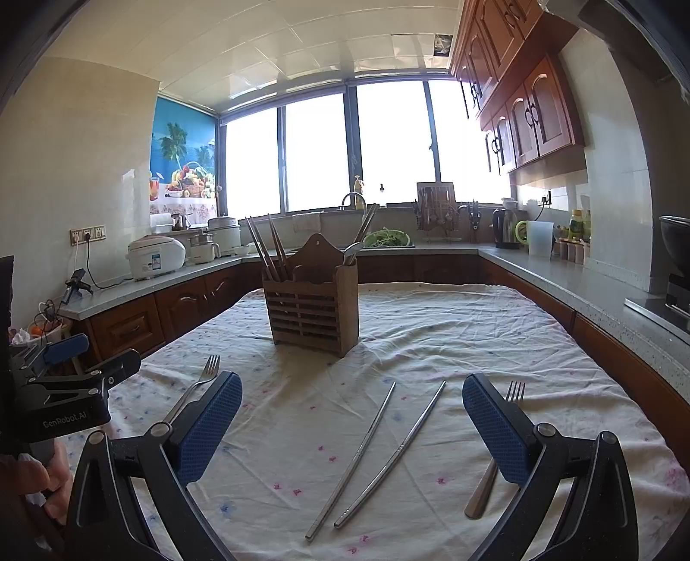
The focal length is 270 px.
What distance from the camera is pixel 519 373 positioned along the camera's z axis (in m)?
0.30

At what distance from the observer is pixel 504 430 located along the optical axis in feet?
0.23

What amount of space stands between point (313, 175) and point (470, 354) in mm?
2159

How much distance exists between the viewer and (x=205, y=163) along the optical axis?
2.01 meters

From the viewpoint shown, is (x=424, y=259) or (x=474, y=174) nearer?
(x=424, y=259)

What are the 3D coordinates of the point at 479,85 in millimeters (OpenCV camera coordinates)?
(798, -1300, 1104)

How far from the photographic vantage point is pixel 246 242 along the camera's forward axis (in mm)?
2205

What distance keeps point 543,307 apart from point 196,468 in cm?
76.6

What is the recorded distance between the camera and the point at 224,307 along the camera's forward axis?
1.47 meters

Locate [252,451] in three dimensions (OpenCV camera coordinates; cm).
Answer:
(-9.5, 15.2, 21.5)

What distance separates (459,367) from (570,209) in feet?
4.48

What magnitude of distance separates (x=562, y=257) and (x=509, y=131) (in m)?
0.81

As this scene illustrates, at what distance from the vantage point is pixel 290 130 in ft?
6.77

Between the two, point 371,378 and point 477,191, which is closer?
point 371,378

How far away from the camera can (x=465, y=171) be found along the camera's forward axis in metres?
1.83

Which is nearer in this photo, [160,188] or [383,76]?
[160,188]

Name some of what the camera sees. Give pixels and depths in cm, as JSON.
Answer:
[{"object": "caddy", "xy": [313, 311], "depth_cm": 40.6}]

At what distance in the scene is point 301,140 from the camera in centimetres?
207.1
